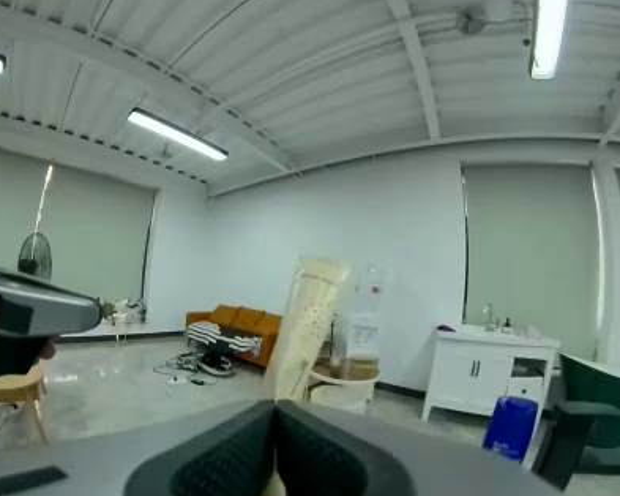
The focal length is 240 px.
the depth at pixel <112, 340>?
2.74 m
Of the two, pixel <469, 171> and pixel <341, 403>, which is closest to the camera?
pixel <341, 403>
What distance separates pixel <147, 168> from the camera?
3.45 m
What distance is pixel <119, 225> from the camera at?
3.15 m
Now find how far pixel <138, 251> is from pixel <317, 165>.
3.20 m
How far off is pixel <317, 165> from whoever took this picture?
3.21 m
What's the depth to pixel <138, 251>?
3.39 m
